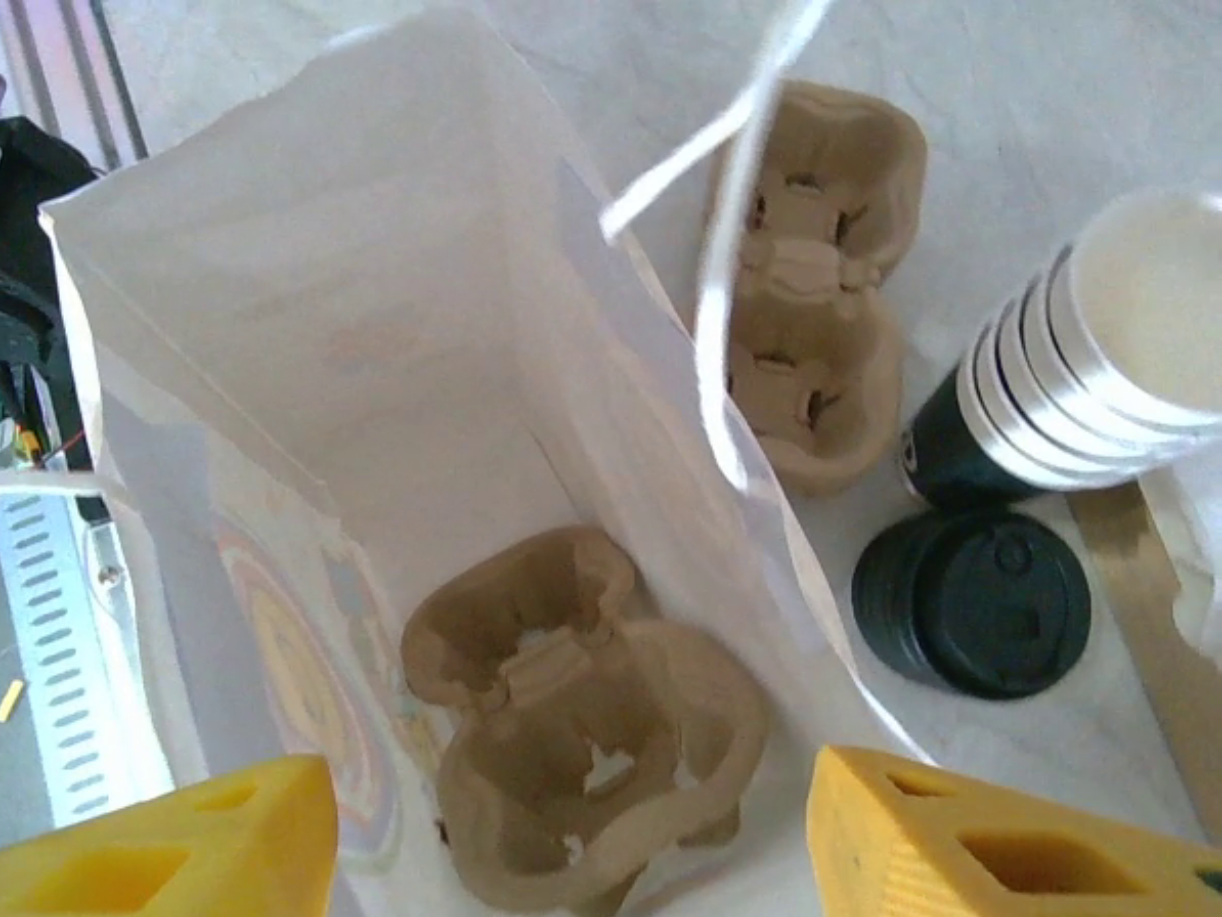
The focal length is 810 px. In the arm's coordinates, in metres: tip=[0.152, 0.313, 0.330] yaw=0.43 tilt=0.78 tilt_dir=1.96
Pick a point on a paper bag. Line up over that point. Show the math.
Paper bag: at (383, 348)
Spot straight below the gripper: (543, 770)
Error right in the picture: about -0.062 m
Error up in the picture: about 0.154 m
Picture right, in the arm's axes = (cos(yaw), sin(yaw)) = (cos(0.43), sin(0.43)) = (0.909, 0.417)
Picture up, in the arm's axes = (-sin(yaw), cos(yaw)) = (-0.417, 0.909)
Move = error right * picture right + error up * picture up = -0.062 * (0.909, 0.417) + 0.154 * (-0.417, 0.909) = (-0.121, 0.114) m
Target = tip + move = (0.152, 0.313) + (-0.121, 0.114) = (0.031, 0.427) m
Length of the move = sqrt((-0.121)^2 + 0.114^2) = 0.166 m
Lined up before moving (within 0.02 m)? 0.166 >= 0.02, so no
